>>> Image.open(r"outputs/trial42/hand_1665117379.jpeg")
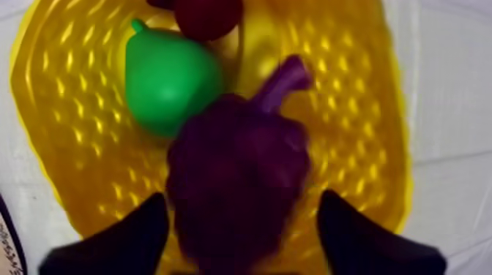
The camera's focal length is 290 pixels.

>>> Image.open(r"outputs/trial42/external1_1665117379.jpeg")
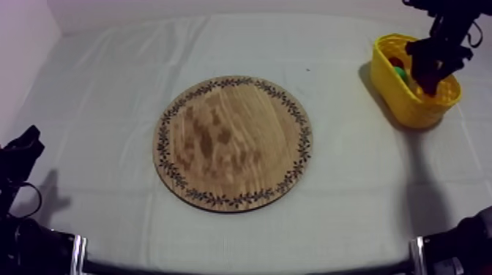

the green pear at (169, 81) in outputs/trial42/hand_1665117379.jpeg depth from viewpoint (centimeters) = 15.6
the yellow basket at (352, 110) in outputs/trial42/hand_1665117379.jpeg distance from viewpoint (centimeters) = 17.5
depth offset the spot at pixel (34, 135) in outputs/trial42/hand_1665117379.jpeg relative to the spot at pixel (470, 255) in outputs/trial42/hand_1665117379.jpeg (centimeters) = -21.6
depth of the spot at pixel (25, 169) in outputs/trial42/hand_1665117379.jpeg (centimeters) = 21.2
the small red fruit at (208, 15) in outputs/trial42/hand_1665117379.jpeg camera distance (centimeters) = 16.0
